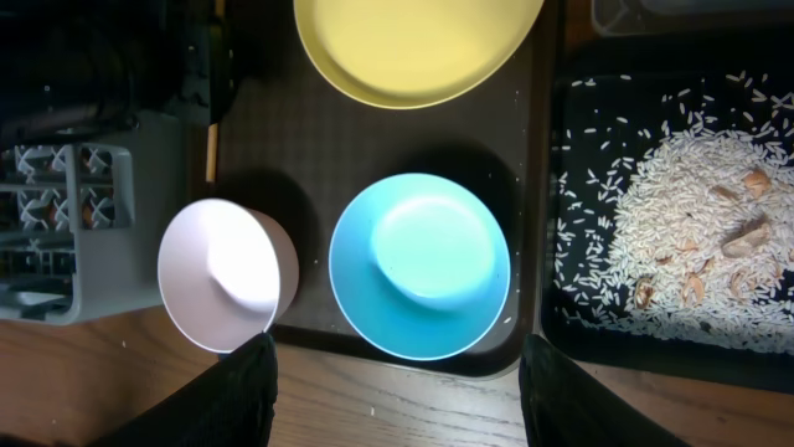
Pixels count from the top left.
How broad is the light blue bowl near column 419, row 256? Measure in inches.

4.8 inches

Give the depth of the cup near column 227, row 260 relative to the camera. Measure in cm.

36.1 centimeters

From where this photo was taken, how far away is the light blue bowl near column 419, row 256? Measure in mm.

299 millimeters

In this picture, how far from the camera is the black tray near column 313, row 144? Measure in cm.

32.8 centimeters

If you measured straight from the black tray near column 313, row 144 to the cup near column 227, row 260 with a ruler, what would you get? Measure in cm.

13.2 centimeters

